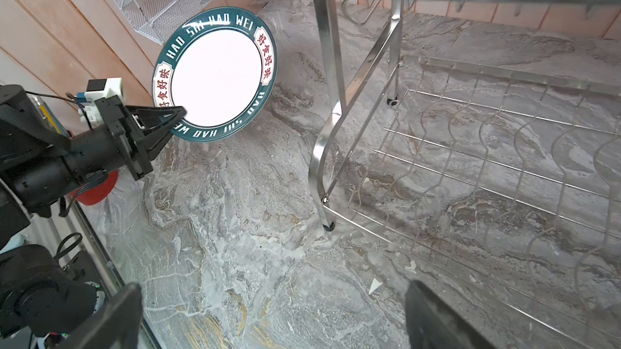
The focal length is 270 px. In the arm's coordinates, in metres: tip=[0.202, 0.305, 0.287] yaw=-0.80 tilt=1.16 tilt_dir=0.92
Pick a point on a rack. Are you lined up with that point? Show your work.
Rack: pixel (327, 140)
Going straight down, the gripper lands at: (349, 346)
Gap right in the picture ≈ 0.020 m (measured parallel to the ground, though from here the point appears left of the landing spot)
Gap up in the picture ≈ 0.154 m
Picture right, in the arm's axes = (cos(yaw), sin(yaw)) = (cos(-0.80), sin(-0.80)) = (0.697, -0.717)
Picture up, in the arm's axes = (-sin(yaw), cos(yaw)) = (0.717, 0.697)
Move = gap right · picture right + gap up · picture up = 0.020 · (0.697, -0.717) + 0.154 · (0.717, 0.697) = (0.124, 0.093) m
Goal = tip + move = (0.202, 0.305) + (0.124, 0.093) = (0.326, 0.398) m
Length of the move = √(0.124² + 0.093²) = 0.155 m
Lined up (within 0.02 m)? 0.155 ≥ 0.02, so no
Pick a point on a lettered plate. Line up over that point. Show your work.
Lettered plate: pixel (216, 74)
Going straight down, the gripper lands at: (349, 346)
Gap right in the picture ≈ -0.123 m
Gap up in the picture ≈ 0.307 m
Picture right, in the arm's axes = (cos(yaw), sin(yaw)) = (cos(-0.80), sin(-0.80)) = (0.697, -0.717)
Picture up, in the arm's axes = (-sin(yaw), cos(yaw)) = (0.717, 0.697)
Move = gap right · picture right + gap up · picture up = -0.123 · (0.697, -0.717) + 0.307 · (0.717, 0.697) = (0.134, 0.302) m
Goal = tip + move = (0.202, 0.305) + (0.134, 0.302) = (0.336, 0.607) m
Length of the move = √(0.134² + 0.302²) = 0.330 m
Lined up before the move (within 0.02 m)? 0.330 ≥ 0.02, so no
